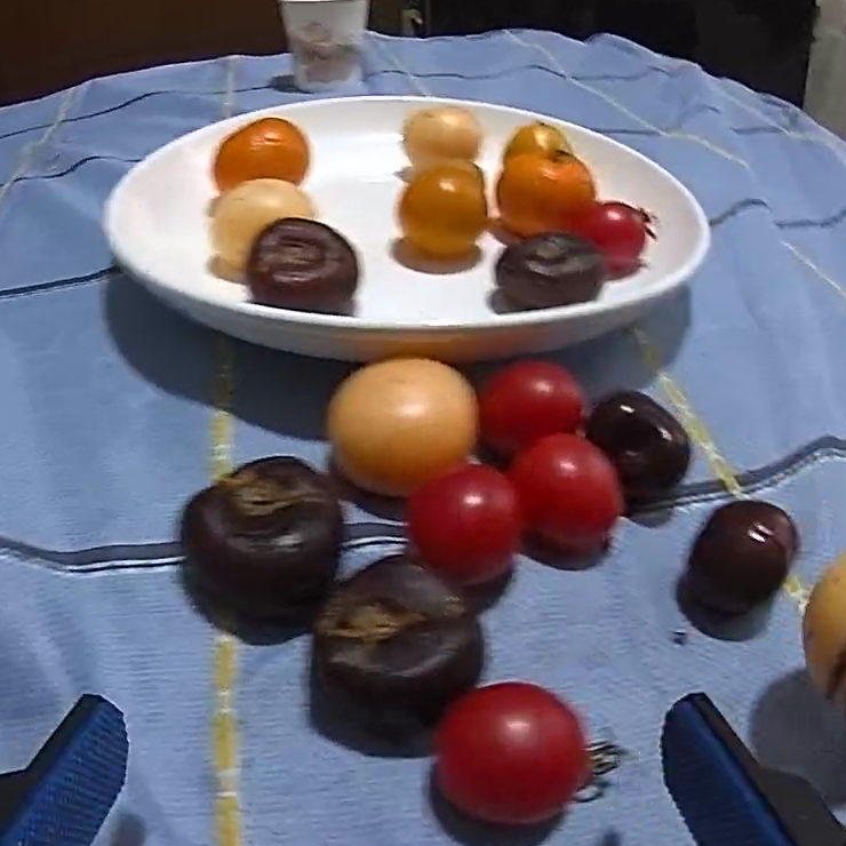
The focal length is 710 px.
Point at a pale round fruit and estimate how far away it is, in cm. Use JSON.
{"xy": [402, 427], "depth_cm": 18.6}
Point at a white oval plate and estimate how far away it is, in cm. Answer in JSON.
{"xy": [174, 213], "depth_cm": 28.8}
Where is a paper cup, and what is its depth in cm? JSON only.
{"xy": [322, 34], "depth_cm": 45.3}
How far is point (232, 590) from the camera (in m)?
0.16
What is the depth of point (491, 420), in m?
0.20
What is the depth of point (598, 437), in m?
0.19
